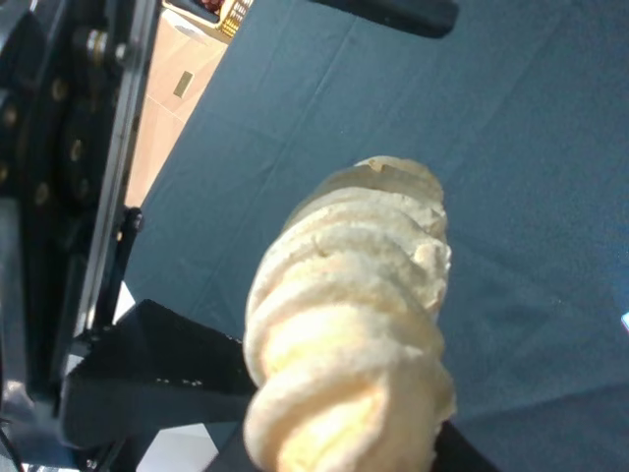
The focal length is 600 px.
Input: Which of the spot at <272, 36> and the spot at <571, 379> is at the front, depth-wise? Return JSON.
Output: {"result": "spot at <571, 379>"}
Input: How far into the scene is the spot at <536, 416>, counting from the camera? Give it in centimeters. Return JSON.
Output: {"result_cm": 31.1}
Input: Let me check the distance from the spot at <273, 121> to the spot at <571, 379>. Give it in centimeters. Return JSON.
Output: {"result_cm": 39.3}
